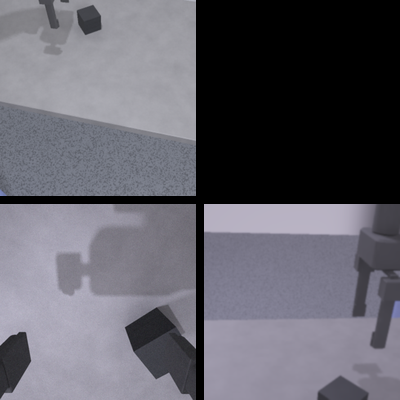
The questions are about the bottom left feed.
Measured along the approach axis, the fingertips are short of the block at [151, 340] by 6.6 cm.
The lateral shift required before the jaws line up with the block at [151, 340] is 6.7 cm to the right.
